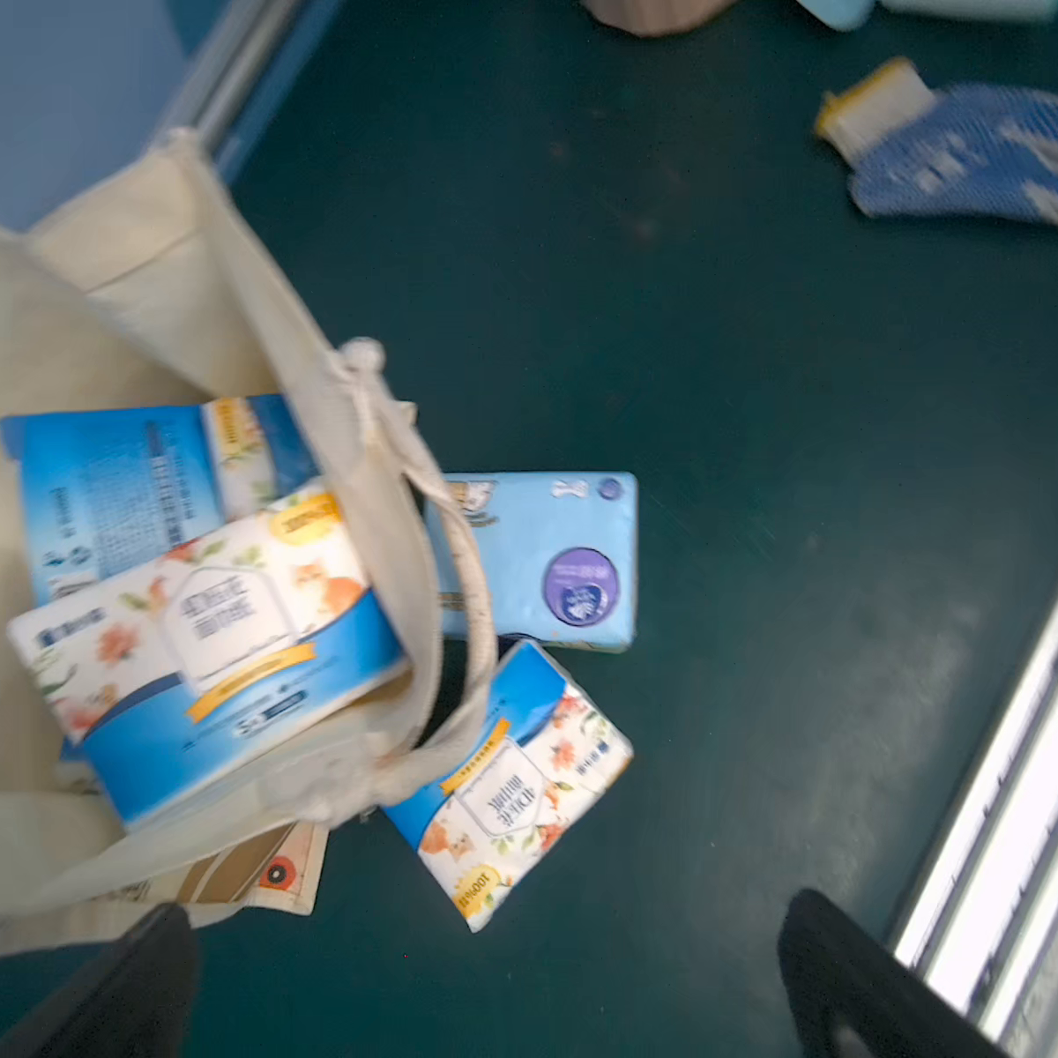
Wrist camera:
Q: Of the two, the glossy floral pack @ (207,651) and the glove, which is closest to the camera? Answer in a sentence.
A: It's the glossy floral pack.
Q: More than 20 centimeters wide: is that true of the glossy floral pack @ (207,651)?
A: no
